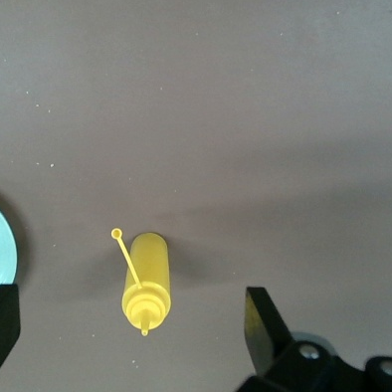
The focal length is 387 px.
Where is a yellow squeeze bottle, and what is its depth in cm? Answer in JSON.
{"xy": [144, 281], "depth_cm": 37.5}
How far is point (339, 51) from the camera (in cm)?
47.0
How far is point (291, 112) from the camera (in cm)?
48.0
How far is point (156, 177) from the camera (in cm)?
49.2
